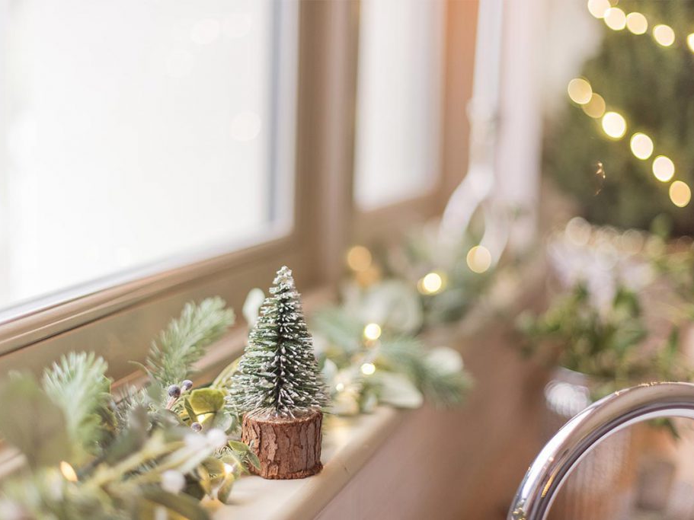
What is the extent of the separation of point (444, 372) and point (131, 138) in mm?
362

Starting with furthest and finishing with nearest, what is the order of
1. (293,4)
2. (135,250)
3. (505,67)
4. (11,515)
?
(505,67)
(293,4)
(135,250)
(11,515)

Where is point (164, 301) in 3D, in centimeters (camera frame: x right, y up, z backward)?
(-16, -4, -71)

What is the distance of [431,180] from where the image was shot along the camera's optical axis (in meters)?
1.41

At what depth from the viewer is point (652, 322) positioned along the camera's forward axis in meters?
1.05

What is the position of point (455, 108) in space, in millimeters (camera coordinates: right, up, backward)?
(198, 277, -1423)

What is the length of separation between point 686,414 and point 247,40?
0.58 metres

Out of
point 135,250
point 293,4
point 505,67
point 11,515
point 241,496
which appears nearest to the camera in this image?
point 11,515

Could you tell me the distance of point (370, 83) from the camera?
1161 millimetres

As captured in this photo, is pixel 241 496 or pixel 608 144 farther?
pixel 608 144

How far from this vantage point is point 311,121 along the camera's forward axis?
3.25 feet

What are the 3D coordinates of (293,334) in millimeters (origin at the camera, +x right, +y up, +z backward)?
(-37, -52, -539)

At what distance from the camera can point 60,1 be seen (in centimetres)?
59

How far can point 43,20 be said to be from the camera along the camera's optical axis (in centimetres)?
57

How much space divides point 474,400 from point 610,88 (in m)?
0.51

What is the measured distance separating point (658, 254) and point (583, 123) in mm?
258

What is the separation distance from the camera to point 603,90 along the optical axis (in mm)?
1151

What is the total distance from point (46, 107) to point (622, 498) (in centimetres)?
76

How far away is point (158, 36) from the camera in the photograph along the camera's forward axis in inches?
27.9

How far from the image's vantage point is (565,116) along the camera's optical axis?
125 centimetres

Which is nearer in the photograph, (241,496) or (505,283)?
(241,496)

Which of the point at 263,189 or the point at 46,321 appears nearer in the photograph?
the point at 46,321

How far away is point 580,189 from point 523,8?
1.09 ft
